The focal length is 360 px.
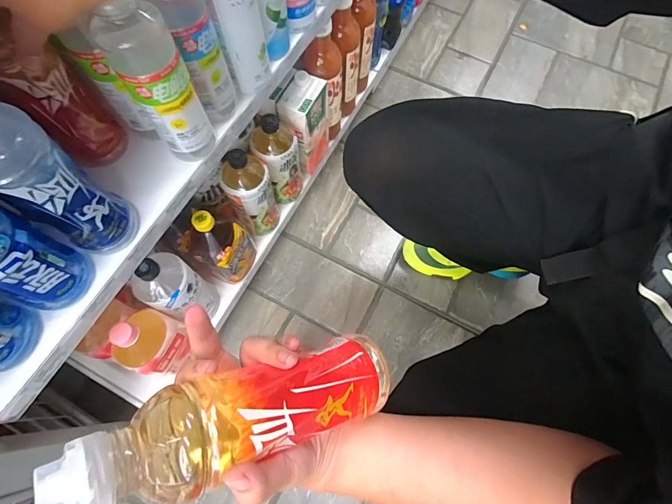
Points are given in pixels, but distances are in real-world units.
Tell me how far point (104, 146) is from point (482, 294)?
2.490ft

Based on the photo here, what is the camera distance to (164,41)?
0.345 m

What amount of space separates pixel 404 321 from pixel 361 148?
481 millimetres

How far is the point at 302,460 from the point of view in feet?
0.899

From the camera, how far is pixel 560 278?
419 millimetres

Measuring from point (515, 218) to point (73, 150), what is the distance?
0.526 m

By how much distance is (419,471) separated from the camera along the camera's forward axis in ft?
0.979

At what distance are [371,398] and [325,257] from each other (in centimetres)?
57.5

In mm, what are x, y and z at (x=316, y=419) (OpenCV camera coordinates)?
(-14, 122, 263)

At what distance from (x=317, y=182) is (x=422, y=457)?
716mm

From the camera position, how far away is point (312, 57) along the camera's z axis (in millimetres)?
658

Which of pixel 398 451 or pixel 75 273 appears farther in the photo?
pixel 75 273

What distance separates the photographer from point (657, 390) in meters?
0.282

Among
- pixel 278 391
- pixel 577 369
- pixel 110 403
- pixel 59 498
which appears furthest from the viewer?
pixel 110 403

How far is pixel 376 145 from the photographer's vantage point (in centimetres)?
41.3

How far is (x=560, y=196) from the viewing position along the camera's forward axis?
41.0 centimetres

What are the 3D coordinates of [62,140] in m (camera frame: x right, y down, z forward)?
(-0.317, -0.130, 0.420)

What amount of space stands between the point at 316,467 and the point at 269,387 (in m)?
0.095

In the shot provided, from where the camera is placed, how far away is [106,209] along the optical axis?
384 mm

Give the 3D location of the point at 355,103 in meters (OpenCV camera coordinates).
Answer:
(0.049, -0.365, 0.894)

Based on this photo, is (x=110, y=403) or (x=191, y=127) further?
(x=110, y=403)

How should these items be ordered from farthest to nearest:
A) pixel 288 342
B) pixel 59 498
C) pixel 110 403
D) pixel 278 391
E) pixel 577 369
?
pixel 110 403 > pixel 577 369 > pixel 288 342 > pixel 278 391 > pixel 59 498

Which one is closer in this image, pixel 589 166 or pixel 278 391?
pixel 278 391
